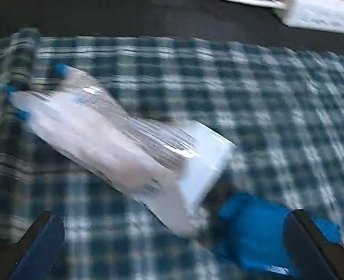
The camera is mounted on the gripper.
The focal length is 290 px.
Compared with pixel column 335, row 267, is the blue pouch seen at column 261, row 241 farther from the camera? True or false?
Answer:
true
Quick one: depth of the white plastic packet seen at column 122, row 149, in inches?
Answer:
roughly 6.1 in
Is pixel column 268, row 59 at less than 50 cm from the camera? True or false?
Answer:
true
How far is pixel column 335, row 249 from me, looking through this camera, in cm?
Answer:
roughly 7.8 cm
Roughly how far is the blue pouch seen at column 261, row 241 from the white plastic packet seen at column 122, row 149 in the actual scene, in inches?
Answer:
roughly 3.8 in
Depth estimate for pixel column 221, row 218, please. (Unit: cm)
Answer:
roughly 17.4 cm
